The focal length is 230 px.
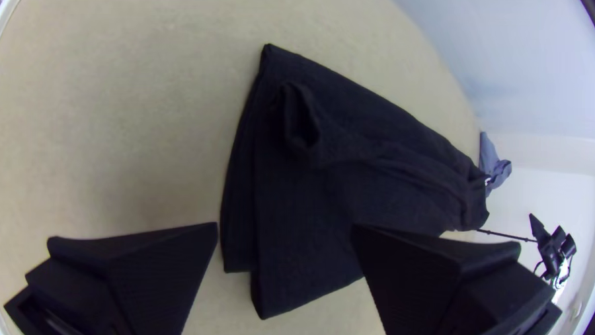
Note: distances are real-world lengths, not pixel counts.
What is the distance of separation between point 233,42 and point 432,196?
12.57 inches

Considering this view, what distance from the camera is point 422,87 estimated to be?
0.29m

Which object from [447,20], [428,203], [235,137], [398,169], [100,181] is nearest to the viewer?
[100,181]

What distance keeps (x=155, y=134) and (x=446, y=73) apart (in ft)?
1.67

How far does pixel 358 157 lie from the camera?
0.622 ft

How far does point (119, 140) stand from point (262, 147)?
0.09 m

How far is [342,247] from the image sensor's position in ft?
0.61

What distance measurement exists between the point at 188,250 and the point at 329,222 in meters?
0.13

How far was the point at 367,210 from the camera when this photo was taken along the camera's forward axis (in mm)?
205

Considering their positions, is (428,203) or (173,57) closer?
(173,57)

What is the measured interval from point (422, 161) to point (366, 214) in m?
0.13

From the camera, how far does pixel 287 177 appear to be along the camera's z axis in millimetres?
160

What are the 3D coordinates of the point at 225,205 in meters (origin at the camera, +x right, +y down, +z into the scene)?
(-0.046, 0.025, 0.142)

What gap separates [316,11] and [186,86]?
14.0 cm

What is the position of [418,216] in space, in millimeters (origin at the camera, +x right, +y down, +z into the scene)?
(165, 65, 272)

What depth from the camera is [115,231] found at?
4.02 inches

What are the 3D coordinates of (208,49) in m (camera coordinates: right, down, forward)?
(-0.058, -0.078, 0.129)

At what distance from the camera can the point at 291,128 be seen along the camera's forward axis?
5.99 inches

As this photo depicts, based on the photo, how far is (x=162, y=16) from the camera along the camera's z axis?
0.351ft

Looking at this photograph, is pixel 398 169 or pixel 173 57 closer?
pixel 173 57

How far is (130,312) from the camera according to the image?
1.52 inches

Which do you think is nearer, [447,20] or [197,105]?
[197,105]

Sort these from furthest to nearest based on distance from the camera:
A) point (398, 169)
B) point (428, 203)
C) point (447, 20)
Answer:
point (447, 20)
point (428, 203)
point (398, 169)
